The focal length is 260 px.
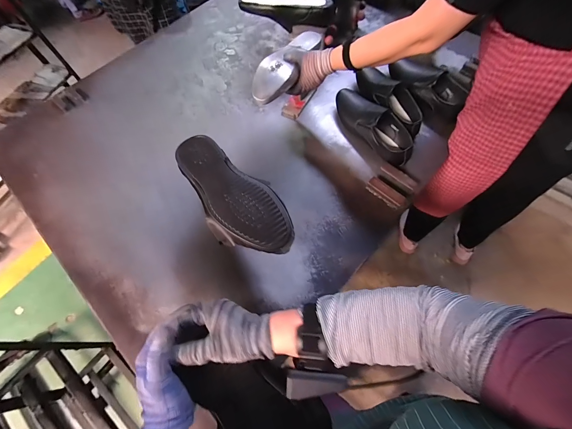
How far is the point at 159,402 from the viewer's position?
284 mm

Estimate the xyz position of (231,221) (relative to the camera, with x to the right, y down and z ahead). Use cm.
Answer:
(-10.0, 1.2, 47.5)

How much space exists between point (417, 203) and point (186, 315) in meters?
0.901

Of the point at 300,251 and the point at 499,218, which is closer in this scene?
the point at 300,251

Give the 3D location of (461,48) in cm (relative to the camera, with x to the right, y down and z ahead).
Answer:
(59.7, -56.1, 88.3)

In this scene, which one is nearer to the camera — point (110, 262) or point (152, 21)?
point (110, 262)

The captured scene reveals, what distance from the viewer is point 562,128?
0.632 meters

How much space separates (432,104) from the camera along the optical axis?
2.460 ft

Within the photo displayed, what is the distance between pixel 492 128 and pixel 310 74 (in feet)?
1.505

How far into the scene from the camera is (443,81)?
0.784 m

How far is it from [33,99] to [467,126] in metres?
2.138

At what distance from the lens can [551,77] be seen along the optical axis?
491 mm

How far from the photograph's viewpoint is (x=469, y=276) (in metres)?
1.306

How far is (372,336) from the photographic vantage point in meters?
0.293

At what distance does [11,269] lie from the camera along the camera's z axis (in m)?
1.481

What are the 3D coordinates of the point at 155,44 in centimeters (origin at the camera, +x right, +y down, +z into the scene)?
(-53.4, -69.6, 106.5)

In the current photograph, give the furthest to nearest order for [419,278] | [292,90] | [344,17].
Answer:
[419,278] → [344,17] → [292,90]

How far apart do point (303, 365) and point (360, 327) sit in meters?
0.084

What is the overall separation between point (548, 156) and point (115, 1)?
6.309 ft

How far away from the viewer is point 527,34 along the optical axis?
53.7 cm

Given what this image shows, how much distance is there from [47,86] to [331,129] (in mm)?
1794

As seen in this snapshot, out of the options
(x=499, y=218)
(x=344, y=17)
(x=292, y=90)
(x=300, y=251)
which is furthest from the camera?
(x=499, y=218)
